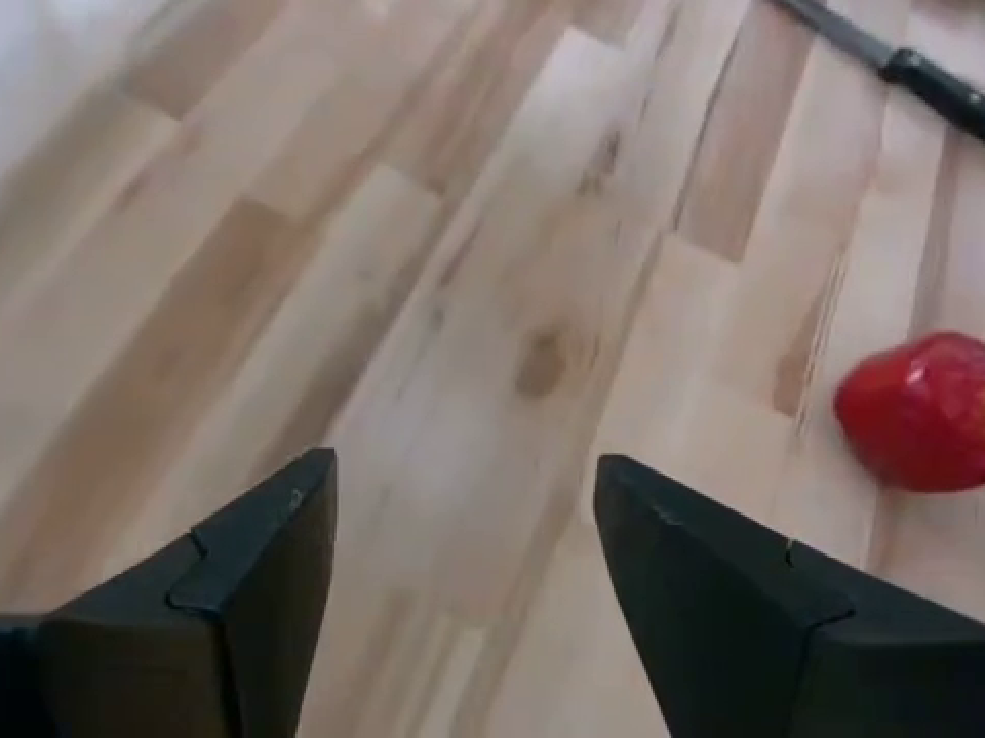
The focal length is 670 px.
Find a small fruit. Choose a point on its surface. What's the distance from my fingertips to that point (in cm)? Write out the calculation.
Where the fingertips would meet: pixel (466, 491), depth ~ 11.0 cm
Small fruit: pixel (936, 402), depth ~ 25.0 cm
Ahead = object depth - fingertip depth = 25.0 - 11.0 = 14.0 cm
Right of the fingertips ~ 19.2 cm
Down from the fingertips ~ -0.8 cm
Total distance = sqrt(ahead**2 + right**2 + down**2) = sqrt(14.0**2 + 19.2**2 + (-0.8)**2) = 23.8 cm
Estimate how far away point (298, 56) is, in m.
0.334
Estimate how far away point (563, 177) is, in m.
0.330
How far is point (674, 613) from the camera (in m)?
0.081
